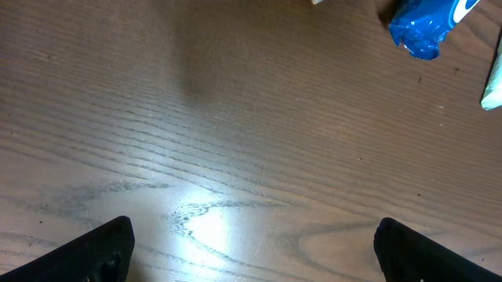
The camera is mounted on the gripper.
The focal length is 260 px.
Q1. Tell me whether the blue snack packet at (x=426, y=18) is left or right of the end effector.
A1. Right.

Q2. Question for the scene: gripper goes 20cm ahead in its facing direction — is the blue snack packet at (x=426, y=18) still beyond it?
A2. no

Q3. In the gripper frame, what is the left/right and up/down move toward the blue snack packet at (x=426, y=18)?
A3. Right by 12.3cm, up by 7.2cm.

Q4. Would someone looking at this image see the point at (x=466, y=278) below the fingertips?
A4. Yes.

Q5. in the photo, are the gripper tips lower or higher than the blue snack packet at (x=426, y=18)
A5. Lower.

